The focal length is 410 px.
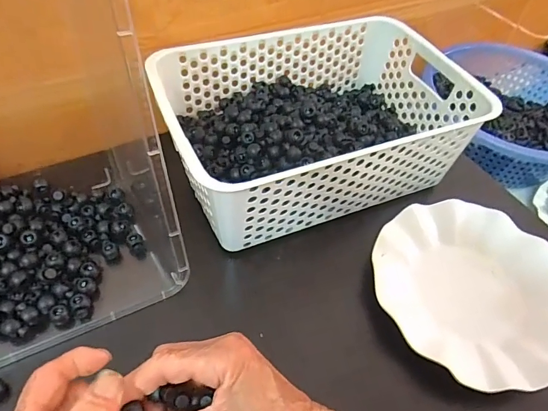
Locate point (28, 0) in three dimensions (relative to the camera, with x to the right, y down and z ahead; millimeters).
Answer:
(-205, -171, 339)

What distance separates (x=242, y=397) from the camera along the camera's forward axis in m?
0.236

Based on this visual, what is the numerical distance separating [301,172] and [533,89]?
2.039 feet

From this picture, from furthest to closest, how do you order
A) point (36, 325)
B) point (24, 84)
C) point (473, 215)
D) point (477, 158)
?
point (477, 158) > point (473, 215) > point (24, 84) > point (36, 325)

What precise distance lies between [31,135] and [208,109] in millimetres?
188

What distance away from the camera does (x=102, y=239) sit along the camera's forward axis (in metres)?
0.388

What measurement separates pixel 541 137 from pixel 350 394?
18.67 inches

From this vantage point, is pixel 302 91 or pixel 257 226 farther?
pixel 302 91

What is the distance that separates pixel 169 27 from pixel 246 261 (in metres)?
0.251

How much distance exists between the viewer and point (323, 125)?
42.9 centimetres

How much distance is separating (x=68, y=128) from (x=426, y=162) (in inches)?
14.53

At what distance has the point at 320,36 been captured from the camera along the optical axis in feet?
1.570

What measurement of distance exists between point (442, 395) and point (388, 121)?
1.013 ft

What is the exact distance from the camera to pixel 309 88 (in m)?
0.522

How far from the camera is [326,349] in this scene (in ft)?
1.289

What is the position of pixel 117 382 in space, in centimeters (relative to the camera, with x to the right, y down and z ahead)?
(-8.9, 10.1, 23.0)

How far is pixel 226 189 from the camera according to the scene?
1.010ft

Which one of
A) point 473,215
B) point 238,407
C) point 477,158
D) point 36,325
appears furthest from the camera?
point 477,158

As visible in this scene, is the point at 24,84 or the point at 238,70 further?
the point at 238,70

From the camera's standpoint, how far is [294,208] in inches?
14.78

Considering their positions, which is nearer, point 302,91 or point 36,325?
point 36,325

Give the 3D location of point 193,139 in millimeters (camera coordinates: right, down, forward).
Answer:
(-86, -70, 432)

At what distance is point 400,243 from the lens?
1.327 feet
